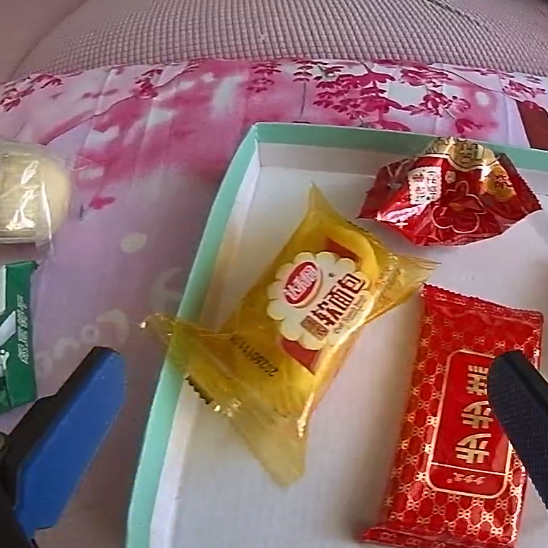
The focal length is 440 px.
Can you tell me if the crinkled red wrapper is too wide for a gripper that opens to 9.3 cm? True or false?
False.
Which vertical direction in the image is the crinkled red wrapper from the red patterned packet near column 462, row 425? Answer up or down.
Up.
quick one: does the yellow bread packet near column 324, row 312 move right or left to get to the crinkled red wrapper?
Right.
Starting from the crinkled red wrapper, which way in the image do you go to reach the yellow bread packet near column 324, row 312: up or down?
Down.
in the image, relative to the red patterned packet near column 462, row 425, is the yellow bread packet near column 324, row 312 left or right?
Left.
